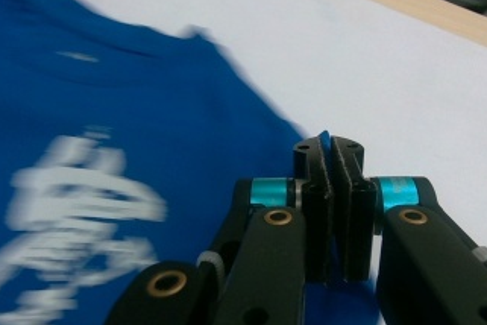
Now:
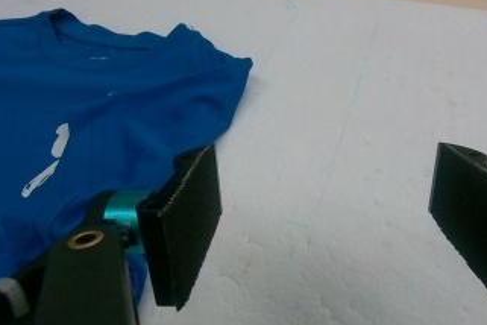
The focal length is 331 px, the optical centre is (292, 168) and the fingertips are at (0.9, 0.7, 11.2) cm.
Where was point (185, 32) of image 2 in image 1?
[203, 44]
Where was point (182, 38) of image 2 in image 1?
[201, 54]
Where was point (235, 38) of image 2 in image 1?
[268, 59]
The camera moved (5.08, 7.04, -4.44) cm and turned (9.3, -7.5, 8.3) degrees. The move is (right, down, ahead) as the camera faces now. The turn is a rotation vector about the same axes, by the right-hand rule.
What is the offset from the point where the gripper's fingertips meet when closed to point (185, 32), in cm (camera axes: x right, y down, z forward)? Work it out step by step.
Match in image 1: (203, 44)
Lens distortion: small
Corrected for the turn = (203, 44) rotated by (-9.3, 7.5, -8.3) degrees = (239, 115)
Disparity in y = 115 - 32 = 83 px
Pixels from centre = 115 - 168 = -53 px
Depth = (focal length * move down - pixels from centre * move ahead) / disparity = (331 * 7.04 - (-53) * (-4.44)) / 83 = (2330.24 - 235.32) / 83 = 2094.92 / 83 = 25.2 cm
Right of the camera = (x - centre x) * depth / focal length = (185 - 292) * 25.2 / 331 = -8.1 cm
Down from the camera = (y - centre y) * depth / focal length = (32 - 168) * 25.2 / 331 = -10.4 cm
From the fingertips = (right, down, depth) - fingertips = (-8.1, -10.4, 25.2) - (0.9, 0.7, 11.2) = (-9.0, -11.1, 14.0) cm
Would the fingertips close on that exact spot? no
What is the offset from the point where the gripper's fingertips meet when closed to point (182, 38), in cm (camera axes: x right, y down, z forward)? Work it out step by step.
Match in image 1: (201, 54)
Lens distortion: small
Corrected for the turn = (201, 54) rotated by (-9.3, 7.5, -8.3) degrees = (238, 124)
Disparity in y = 124 - 38 = 86 px
Pixels from centre = 124 - 168 = -44 px
Depth = (focal length * move down - pixels from centre * move ahead) / disparity = (331 * 7.04 - (-44) * (-4.44)) / 86 = (2330.24 - 195.36) / 86 = 2134.88 / 86 = 24.8 cm
Right of the camera = (x - centre x) * depth / focal length = (182 - 292) * 24.8 / 331 = -8.2 cm
Down from the camera = (y - centre y) * depth / focal length = (38 - 168) * 24.8 / 331 = -9.7 cm
From the fingertips = (right, down, depth) - fingertips = (-8.2, -9.7, 24.8) - (0.9, 0.7, 11.2) = (-9.1, -10.4, 13.6) cm
Would the fingertips close on that exact spot? no
